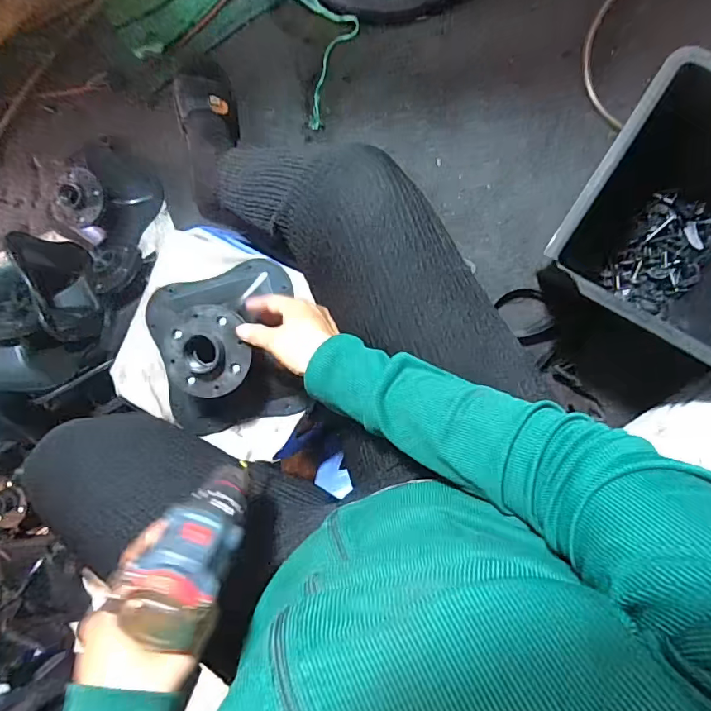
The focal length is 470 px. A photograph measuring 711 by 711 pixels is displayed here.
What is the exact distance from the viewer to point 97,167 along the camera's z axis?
33.40 inches

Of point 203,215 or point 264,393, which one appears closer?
point 264,393

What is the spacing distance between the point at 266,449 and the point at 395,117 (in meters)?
0.577

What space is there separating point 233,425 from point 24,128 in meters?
0.734

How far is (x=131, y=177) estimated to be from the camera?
0.832 meters

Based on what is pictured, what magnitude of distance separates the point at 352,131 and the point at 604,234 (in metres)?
0.432

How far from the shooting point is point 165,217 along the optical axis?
0.835 meters

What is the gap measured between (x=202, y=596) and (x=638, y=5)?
91.9 cm

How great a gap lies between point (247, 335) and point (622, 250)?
0.569 m

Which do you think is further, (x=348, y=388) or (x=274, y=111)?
(x=274, y=111)

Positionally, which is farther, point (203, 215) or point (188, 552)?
point (203, 215)

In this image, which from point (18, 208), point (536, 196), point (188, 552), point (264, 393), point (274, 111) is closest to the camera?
point (188, 552)

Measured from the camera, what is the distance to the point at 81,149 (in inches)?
33.78

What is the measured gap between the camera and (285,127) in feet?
2.609

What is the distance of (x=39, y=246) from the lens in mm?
764

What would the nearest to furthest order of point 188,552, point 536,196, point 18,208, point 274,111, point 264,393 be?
point 188,552, point 264,393, point 536,196, point 274,111, point 18,208

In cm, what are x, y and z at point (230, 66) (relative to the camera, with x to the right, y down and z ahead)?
(-21.4, -49.3, 79.4)

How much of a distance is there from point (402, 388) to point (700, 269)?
0.567 metres

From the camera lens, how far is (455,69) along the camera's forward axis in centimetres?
75.9

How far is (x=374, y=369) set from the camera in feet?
1.262

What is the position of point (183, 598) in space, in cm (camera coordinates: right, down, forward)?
(-10.8, 15.3, 29.4)

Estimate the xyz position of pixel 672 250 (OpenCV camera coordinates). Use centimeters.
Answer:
(46.3, -15.4, 67.9)

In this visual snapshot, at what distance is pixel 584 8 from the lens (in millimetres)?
707
